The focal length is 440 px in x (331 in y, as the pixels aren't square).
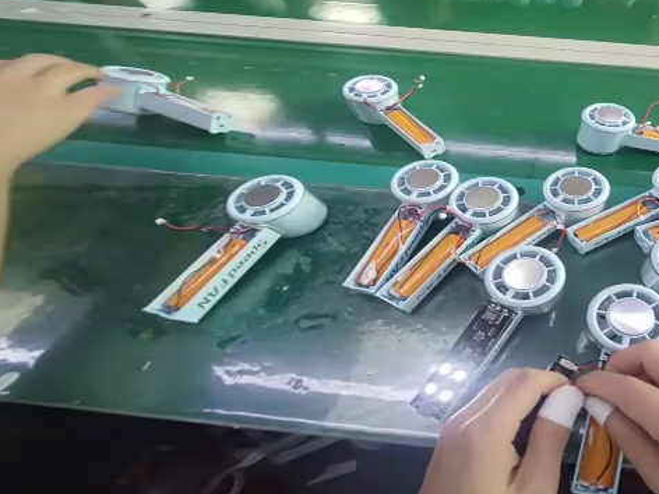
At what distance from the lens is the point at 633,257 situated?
1.163 feet

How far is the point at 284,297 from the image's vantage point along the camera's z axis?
1.494ft

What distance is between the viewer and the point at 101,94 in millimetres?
538

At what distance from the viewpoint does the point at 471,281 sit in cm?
39.5

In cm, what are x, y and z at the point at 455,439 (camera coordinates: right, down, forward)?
(6.3, 12.8, 25.7)

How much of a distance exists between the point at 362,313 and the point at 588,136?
308mm

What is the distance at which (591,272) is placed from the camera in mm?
375

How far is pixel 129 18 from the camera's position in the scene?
909mm

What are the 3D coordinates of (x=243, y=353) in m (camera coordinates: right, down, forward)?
(-0.051, 0.099, 0.439)

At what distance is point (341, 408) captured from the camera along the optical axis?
0.384m

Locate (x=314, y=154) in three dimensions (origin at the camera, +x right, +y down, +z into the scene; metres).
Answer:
(-0.025, -0.147, 0.615)

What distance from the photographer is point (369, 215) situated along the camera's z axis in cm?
48.0

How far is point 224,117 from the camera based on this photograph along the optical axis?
62.3cm
